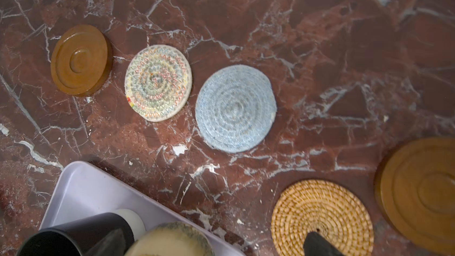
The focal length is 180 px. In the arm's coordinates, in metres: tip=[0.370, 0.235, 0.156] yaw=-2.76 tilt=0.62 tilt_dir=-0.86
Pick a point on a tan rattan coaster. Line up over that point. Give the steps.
Tan rattan coaster: at (316, 206)
Where the gripper would land: (234, 190)
Error right in the picture ~ 0.094 m
Error up in the picture ~ -0.012 m
Picture right, in the arm's axes = (cos(yaw), sin(yaw)) = (cos(-2.76), sin(-2.76)) = (-0.928, -0.372)
Picture up, in the arm's axes = (-sin(yaw), cos(yaw)) = (0.372, -0.928)
Move = error right * picture right + error up * picture up = 0.094 * (-0.928, -0.372) + (-0.012) * (0.372, -0.928) = (-0.092, -0.024) m
Target = tip + move = (0.370, 0.235) + (-0.092, -0.024) = (0.278, 0.211) m
Length of the move = sqrt((-0.092)**2 + (-0.024)**2) = 0.095 m
Already lined up (within 0.02 m)? 0.095 >= 0.02, so no
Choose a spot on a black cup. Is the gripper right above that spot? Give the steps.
Black cup: at (55, 247)
Where the gripper would land: (234, 190)
Error right in the picture ~ -0.185 m
Error up in the picture ~ -0.050 m
Picture right, in the arm's axes = (cos(yaw), sin(yaw)) = (cos(-2.76), sin(-2.76)) = (-0.928, -0.372)
Picture up, in the arm's axes = (-sin(yaw), cos(yaw)) = (0.372, -0.928)
Move = error right * picture right + error up * picture up = -0.185 * (-0.928, -0.372) + (-0.050) * (0.372, -0.928) = (0.153, 0.115) m
Target = tip + move = (0.370, 0.235) + (0.153, 0.115) = (0.523, 0.350) m
Length of the move = sqrt(0.153**2 + 0.115**2) = 0.191 m
Lined up (within 0.02 m)? 0.191 >= 0.02, so no
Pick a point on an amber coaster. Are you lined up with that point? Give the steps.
Amber coaster: at (82, 53)
Where the gripper would land: (234, 190)
Error right in the picture ~ -0.242 m
Error up in the picture ~ 0.197 m
Picture right, in the arm's axes = (cos(yaw), sin(yaw)) = (cos(-2.76), sin(-2.76)) = (-0.928, -0.372)
Picture up, in the arm's axes = (-sin(yaw), cos(yaw)) = (0.372, -0.928)
Move = error right * picture right + error up * picture up = -0.242 * (-0.928, -0.372) + 0.197 * (0.372, -0.928) = (0.298, -0.093) m
Target = tip + move = (0.370, 0.235) + (0.298, -0.093) = (0.668, 0.142) m
Length of the move = sqrt(0.298**2 + (-0.093)**2) = 0.312 m
Lined up (within 0.02 m)? 0.312 >= 0.02, so no
